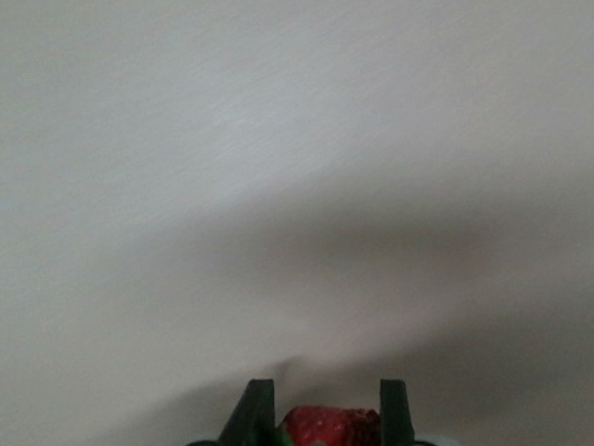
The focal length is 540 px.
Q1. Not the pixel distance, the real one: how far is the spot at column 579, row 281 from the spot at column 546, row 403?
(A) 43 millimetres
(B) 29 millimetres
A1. (A)

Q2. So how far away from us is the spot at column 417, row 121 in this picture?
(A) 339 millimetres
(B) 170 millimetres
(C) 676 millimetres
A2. (B)

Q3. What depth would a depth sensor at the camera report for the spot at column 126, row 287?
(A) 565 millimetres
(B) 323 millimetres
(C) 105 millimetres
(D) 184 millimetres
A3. (D)

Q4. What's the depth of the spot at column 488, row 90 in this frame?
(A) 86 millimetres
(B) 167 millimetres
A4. (B)

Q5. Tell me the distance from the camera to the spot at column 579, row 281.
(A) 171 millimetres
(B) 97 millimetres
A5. (A)

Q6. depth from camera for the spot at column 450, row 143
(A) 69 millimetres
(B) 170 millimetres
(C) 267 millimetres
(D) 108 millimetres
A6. (B)

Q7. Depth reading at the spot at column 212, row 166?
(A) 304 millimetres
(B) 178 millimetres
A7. (B)

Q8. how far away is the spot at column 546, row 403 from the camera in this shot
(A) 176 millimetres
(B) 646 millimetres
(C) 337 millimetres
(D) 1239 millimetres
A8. (A)

